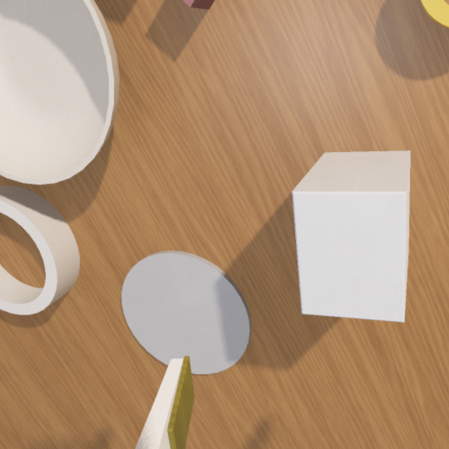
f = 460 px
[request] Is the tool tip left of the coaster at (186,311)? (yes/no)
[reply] no
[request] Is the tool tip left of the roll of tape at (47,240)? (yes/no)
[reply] no
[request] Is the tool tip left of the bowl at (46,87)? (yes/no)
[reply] no
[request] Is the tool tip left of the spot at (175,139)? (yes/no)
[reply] no
